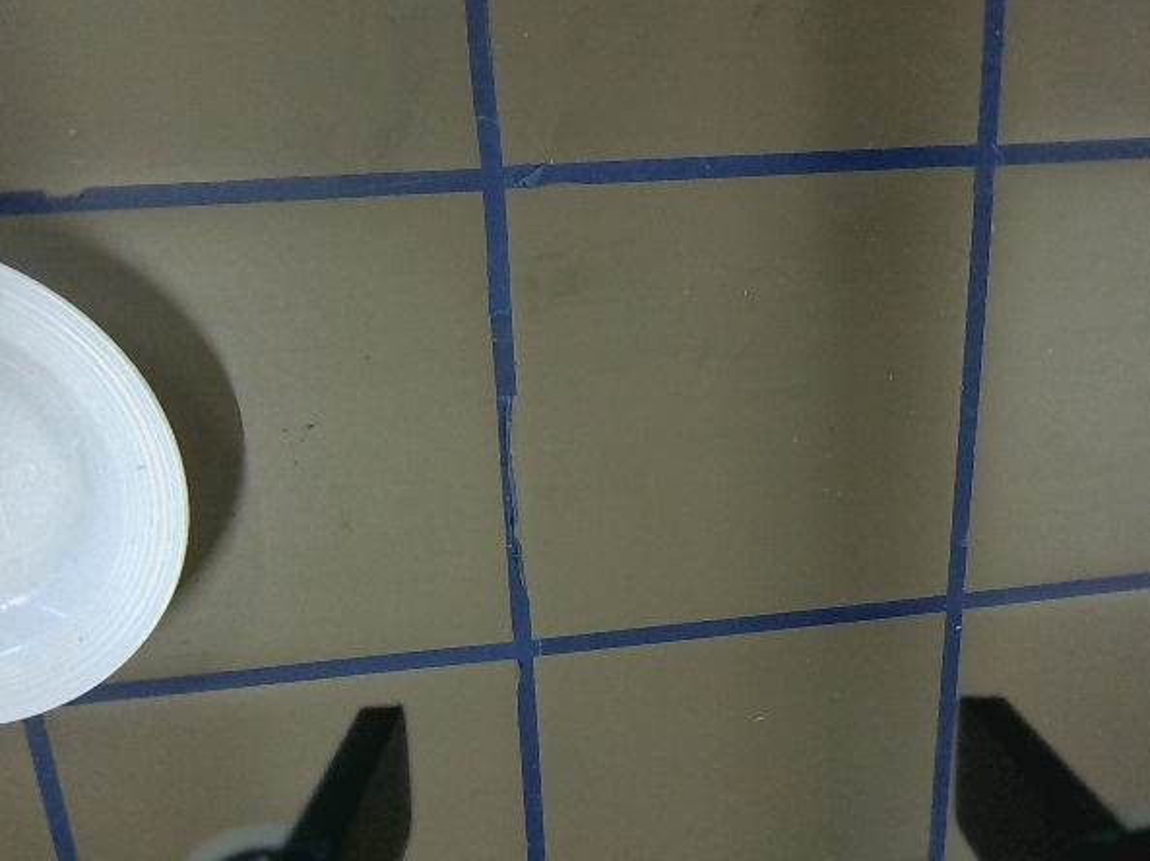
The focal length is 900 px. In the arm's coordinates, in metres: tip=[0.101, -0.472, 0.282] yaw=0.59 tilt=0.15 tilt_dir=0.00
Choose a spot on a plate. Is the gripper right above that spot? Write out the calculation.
Plate: pixel (86, 483)
Spot straight below the gripper: (560, 402)
Error right in the image ~ -0.216 m
Error up in the image ~ -0.025 m
Image right, in the arm's axes = (cos(yaw), sin(yaw)) = (cos(0.59), sin(0.59)) = (0.831, 0.556)
Image up, in the arm's axes = (-sin(yaw), cos(yaw)) = (-0.556, 0.831)
Move = error right * image right + error up * image up = -0.216 * (0.831, 0.556) + (-0.025) * (-0.556, 0.831) = (-0.166, -0.141) m
Goal = tip + move = (0.101, -0.472) + (-0.166, -0.141) = (-0.065, -0.613) m
Length of the move = sqrt((-0.166)**2 + (-0.141)**2) = 0.218 m
Lined up (within 0.02 m)? 0.218 >= 0.02, so no
